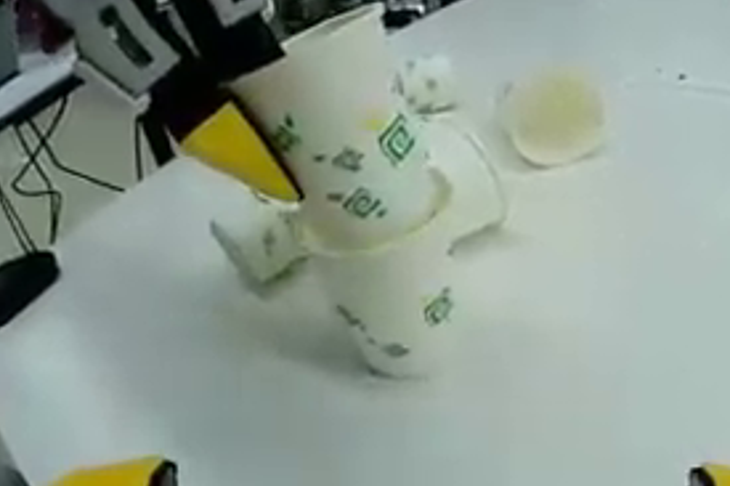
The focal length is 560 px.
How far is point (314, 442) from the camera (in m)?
0.239
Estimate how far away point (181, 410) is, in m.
0.268
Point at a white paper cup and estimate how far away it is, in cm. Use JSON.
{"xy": [391, 290], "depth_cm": 23.2}
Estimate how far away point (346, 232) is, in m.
0.217
